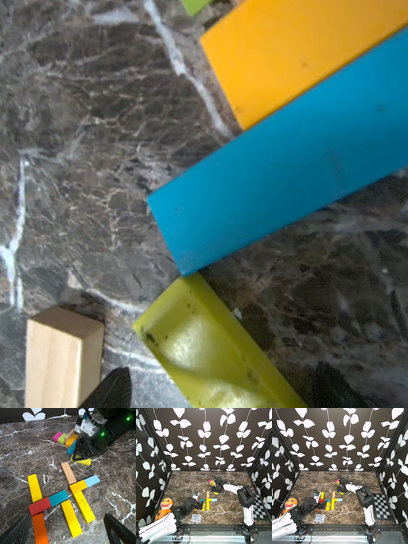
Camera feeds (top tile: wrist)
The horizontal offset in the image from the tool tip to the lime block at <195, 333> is 8 mm left.
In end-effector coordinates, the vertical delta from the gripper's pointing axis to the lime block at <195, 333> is 17 mm up.
